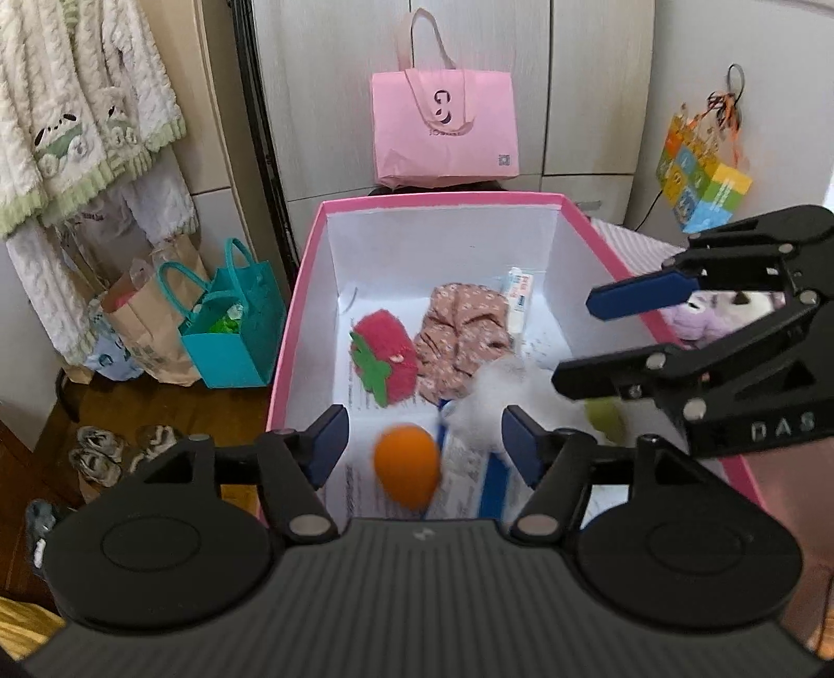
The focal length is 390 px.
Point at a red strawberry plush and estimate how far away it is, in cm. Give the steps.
Pixel: (389, 355)
Edge pixels: (363, 317), (405, 399)
Size in the image = sqrt((405 - 363)^2 + (399 - 317)^2) = 92 px
Actual size: about 6.5 cm
Depth = focal length * actual size / size in the image = 390 * 6.5 / 92 = 27.6 cm
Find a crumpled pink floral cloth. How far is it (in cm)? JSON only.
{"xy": [462, 334], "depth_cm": 27.1}
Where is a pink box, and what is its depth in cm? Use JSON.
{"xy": [297, 313], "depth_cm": 20.6}
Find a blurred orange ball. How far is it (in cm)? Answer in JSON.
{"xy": [407, 464], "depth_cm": 20.8}
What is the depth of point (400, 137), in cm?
76.3
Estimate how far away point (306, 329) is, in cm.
21.9
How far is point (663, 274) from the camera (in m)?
0.160
